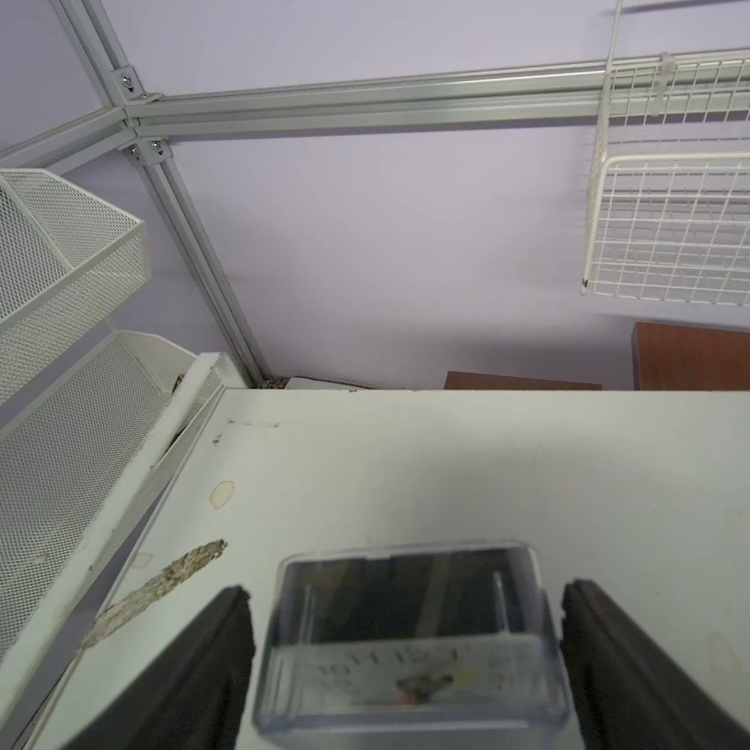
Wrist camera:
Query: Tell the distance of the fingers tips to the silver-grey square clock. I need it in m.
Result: About 0.014 meters.
